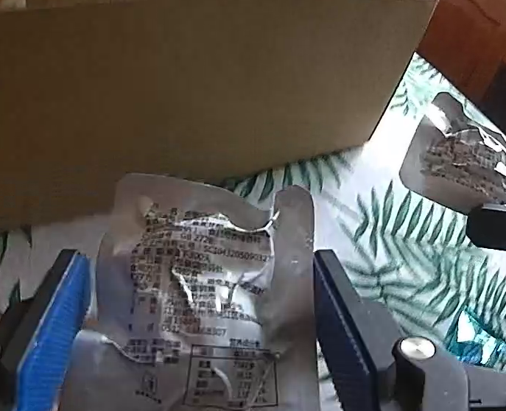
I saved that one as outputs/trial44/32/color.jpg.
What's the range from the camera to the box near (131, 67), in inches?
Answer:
6.3 in.
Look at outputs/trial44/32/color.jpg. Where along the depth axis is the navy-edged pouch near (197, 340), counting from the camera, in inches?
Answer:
4.0 in.
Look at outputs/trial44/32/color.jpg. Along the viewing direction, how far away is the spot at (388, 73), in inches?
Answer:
10.3 in.
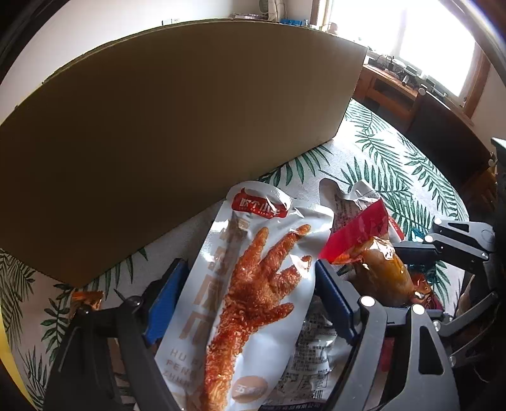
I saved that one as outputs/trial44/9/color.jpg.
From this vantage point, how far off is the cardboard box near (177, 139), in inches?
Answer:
3.1 in.
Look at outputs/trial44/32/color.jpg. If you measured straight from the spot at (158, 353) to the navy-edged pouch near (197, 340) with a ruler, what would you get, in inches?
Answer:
0.4 in.
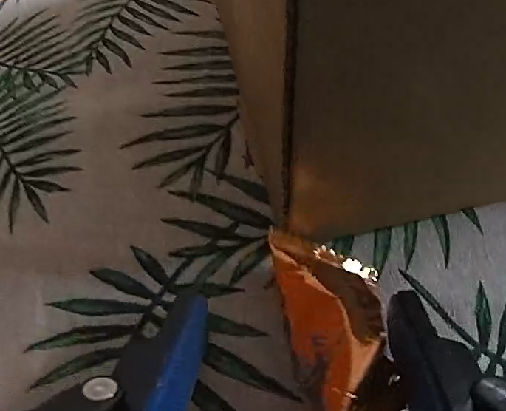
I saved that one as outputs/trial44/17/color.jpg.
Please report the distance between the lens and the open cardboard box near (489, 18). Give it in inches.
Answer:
3.0 in.
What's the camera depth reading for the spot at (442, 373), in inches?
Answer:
3.1 in.
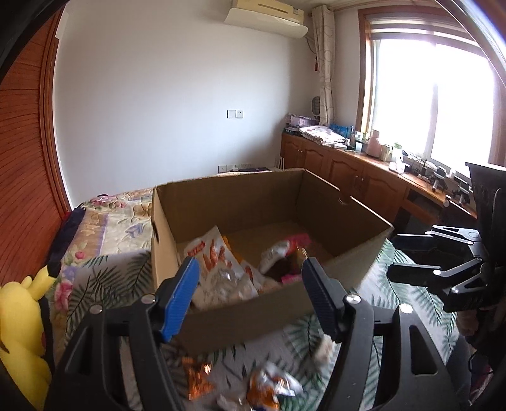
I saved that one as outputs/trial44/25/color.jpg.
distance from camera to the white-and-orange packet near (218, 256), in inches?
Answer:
11.3 in.
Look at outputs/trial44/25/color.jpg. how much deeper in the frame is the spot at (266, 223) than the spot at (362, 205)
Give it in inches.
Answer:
5.8 in.
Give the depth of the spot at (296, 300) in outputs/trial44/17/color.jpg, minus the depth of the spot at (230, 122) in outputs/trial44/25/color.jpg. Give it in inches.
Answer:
-68.8 in.
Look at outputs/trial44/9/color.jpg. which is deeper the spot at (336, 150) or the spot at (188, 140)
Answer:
The spot at (336, 150).
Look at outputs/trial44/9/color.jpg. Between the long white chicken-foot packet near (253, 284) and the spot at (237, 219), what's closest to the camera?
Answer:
The long white chicken-foot packet near (253, 284).
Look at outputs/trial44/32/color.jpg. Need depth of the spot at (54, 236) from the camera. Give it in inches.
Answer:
8.1 in.
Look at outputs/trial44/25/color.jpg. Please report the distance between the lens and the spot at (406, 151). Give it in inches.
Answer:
47.7 in.
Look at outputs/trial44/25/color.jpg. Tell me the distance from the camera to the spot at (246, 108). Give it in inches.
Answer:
72.7 in.
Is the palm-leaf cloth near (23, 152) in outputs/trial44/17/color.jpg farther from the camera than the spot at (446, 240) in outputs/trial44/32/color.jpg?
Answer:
No.
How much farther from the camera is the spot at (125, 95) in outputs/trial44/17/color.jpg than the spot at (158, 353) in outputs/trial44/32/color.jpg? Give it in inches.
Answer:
3.5 in.
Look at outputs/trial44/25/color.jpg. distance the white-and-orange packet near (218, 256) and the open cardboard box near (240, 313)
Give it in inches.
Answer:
5.8 in.
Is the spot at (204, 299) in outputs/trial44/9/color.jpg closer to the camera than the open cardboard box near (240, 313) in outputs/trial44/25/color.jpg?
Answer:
Yes.
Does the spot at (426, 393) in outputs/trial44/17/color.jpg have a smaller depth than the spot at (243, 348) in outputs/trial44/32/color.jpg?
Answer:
Yes.
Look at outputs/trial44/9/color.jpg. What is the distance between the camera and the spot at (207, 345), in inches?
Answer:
2.8 in.
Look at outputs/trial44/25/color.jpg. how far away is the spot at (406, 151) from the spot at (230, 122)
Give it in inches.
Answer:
67.9 in.
